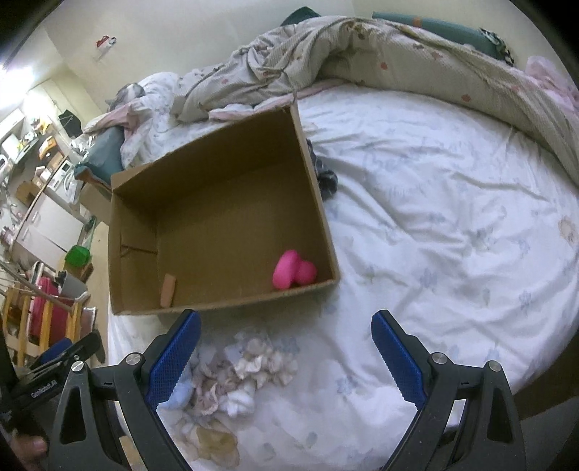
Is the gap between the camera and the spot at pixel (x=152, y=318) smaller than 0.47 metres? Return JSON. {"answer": true}
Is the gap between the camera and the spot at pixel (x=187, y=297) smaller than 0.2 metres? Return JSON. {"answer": false}
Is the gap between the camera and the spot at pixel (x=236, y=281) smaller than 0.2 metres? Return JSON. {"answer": false}
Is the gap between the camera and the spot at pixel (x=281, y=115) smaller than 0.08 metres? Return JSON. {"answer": false}
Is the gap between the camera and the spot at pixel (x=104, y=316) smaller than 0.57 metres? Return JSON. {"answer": false}
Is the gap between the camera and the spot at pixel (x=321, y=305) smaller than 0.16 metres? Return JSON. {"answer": false}
